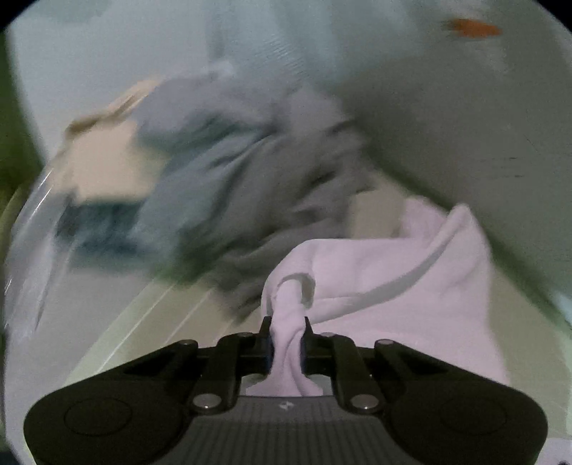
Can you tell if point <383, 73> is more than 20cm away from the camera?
yes
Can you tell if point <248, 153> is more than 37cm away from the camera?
no
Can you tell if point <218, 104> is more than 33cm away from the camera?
no
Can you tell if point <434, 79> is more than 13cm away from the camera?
yes
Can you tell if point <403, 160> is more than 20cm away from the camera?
yes
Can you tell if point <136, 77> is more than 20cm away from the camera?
yes
